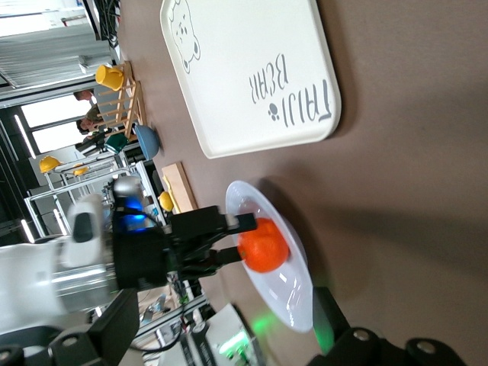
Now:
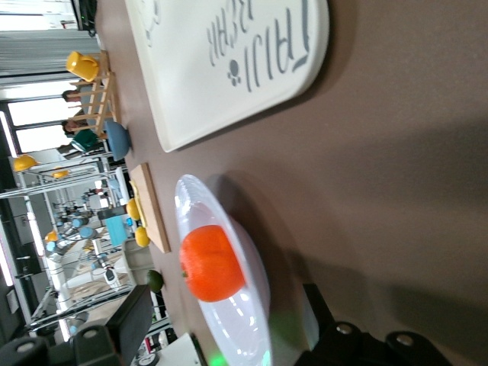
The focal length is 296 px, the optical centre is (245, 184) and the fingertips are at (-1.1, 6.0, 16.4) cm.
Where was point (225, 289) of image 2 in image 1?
[275, 262]
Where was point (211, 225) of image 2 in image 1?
[262, 216]
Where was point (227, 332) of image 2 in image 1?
[276, 295]
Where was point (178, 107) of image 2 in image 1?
[219, 125]
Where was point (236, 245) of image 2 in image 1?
[284, 229]
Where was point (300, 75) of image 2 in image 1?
[325, 125]
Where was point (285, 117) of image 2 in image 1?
[314, 146]
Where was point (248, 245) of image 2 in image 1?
[291, 230]
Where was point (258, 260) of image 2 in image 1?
[298, 240]
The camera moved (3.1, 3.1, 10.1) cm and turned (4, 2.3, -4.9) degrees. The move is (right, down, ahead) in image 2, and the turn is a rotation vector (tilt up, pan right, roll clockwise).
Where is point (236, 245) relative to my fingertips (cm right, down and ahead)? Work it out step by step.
In image 1: (284, 229)
Lens distortion: small
Without the rotation = (284, 229) rotated by (-4, -2.3, 4.9) degrees = (268, 253)
Parallax in x = 268 - 236 = 32 px
Pixels from centre = 268 - 245 = 23 px
Depth = (focal length * move right - pixels from centre * move ahead) / parallax = (296 * 3.1 - 23 * 10.1) / 32 = (917.6 - 232.3) / 32 = 685.3 / 32 = 21.4 cm
Right of the camera = (x - centre x) * depth / focal length = (236 - 245) * 21.4 / 296 = -0.7 cm
Down from the camera = (y - centre y) * depth / focal length = (245 - 184) * 21.4 / 296 = 4.4 cm
Offset = (right, down, depth) - fingertips = (-0.7, 4.4, 21.4) - (-1.1, 6.0, 16.4) = (0.4, -1.6, 5.0) cm
If I closed now, would that point be between the fingertips? no
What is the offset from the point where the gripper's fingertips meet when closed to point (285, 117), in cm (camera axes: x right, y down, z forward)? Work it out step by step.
In image 1: (314, 146)
Lens distortion: small
Without the rotation = (314, 146) rotated by (-4, -2.3, 4.9) degrees = (303, 172)
Parallax in y = 172 - 117 = 55 px
Pixels from centre = 172 - 184 = -12 px
Depth = (focal length * move down - pixels from centre * move ahead) / parallax = (296 * 3.1 - (-12) * 10.1) / 55 = (917.6 - (-121.2)) / 55 = 1038.8 / 55 = 18.9 cm
Right of the camera = (x - centre x) * depth / focal length = (285 - 245) * 18.9 / 296 = 2.6 cm
Down from the camera = (y - centre y) * depth / focal length = (117 - 184) * 18.9 / 296 = -4.3 cm
Offset = (right, down, depth) - fingertips = (2.6, -4.3, 18.9) - (-1.1, 6.0, 16.4) = (3.7, -10.3, 2.5) cm
If I closed now, would that point be between the fingertips? no
